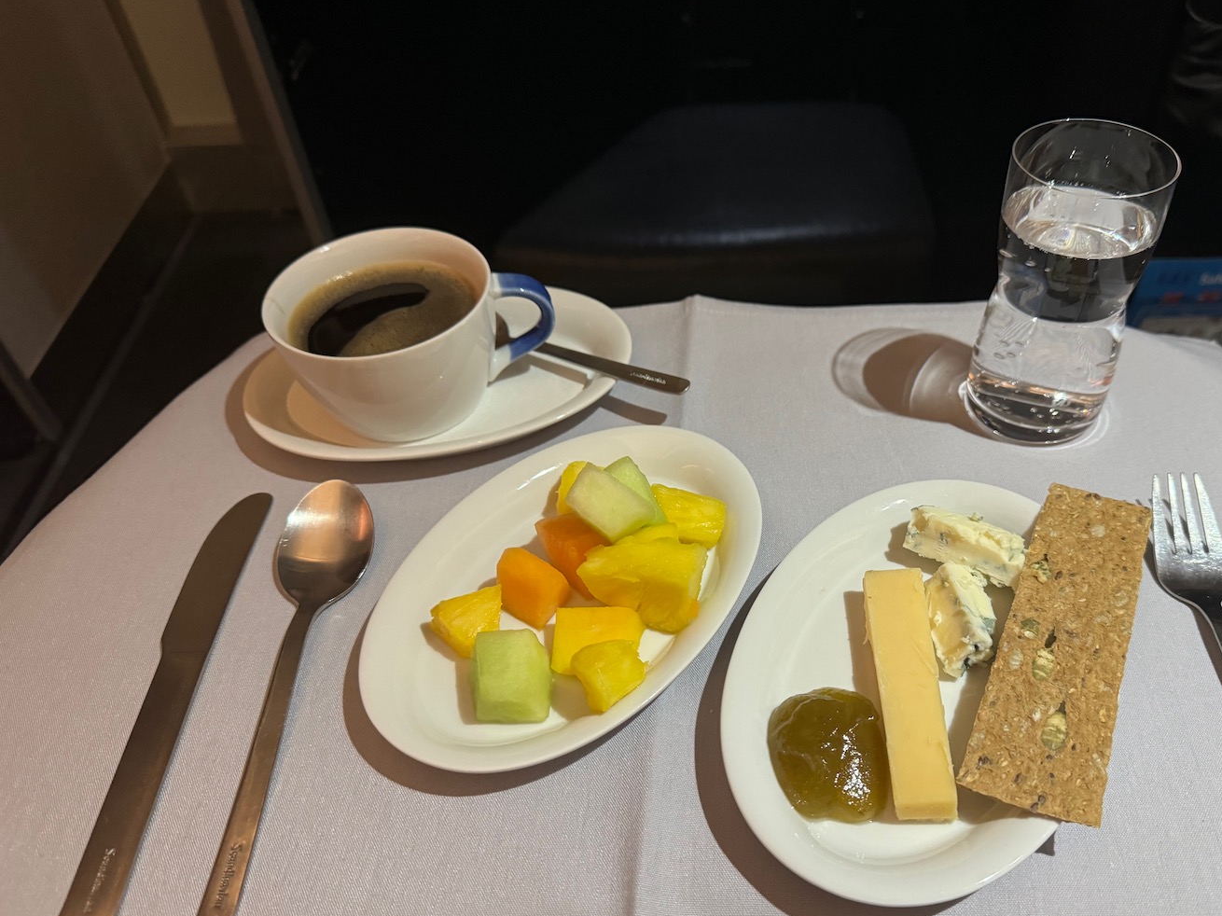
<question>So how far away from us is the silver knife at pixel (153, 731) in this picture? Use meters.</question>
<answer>Around 0.314 meters.</answer>
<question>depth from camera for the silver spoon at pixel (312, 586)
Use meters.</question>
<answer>Looks like 0.352 meters.</answer>
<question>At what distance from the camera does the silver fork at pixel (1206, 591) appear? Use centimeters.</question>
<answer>The camera is 33.8 centimeters from the silver fork at pixel (1206, 591).</answer>
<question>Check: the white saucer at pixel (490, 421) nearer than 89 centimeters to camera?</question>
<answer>Yes</answer>
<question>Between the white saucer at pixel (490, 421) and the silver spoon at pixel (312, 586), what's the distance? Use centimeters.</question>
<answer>10.2 centimeters</answer>
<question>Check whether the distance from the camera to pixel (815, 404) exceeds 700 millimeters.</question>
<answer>No</answer>
